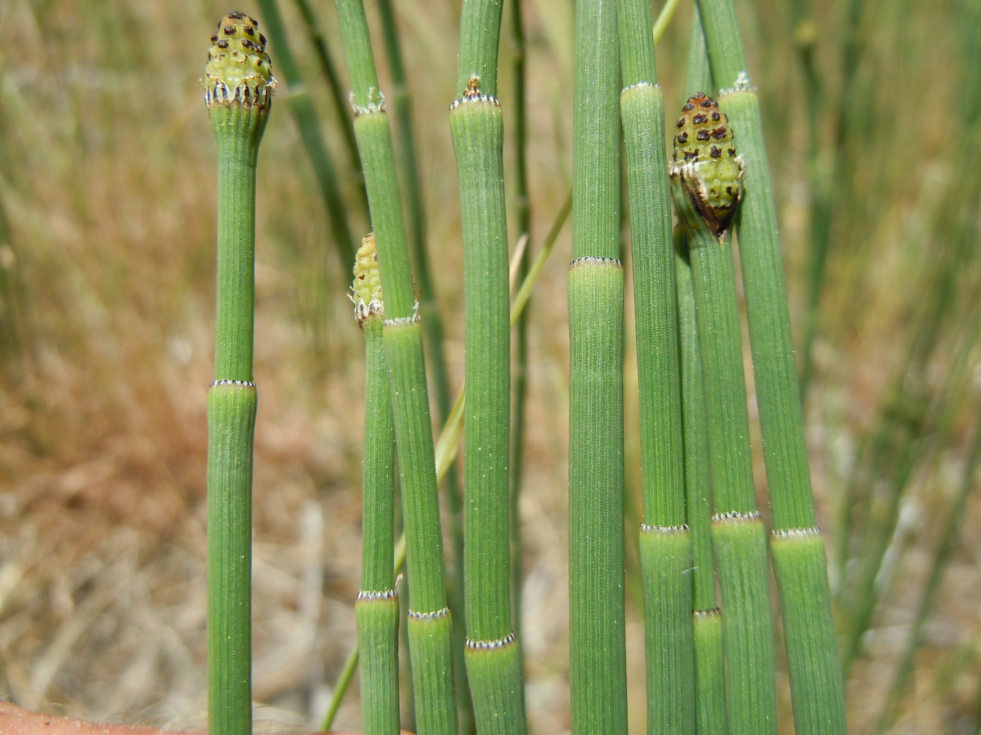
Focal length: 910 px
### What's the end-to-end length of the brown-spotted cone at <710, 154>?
1.5 centimetres

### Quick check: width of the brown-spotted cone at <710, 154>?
0.7 centimetres

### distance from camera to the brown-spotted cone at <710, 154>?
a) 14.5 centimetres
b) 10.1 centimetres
b)

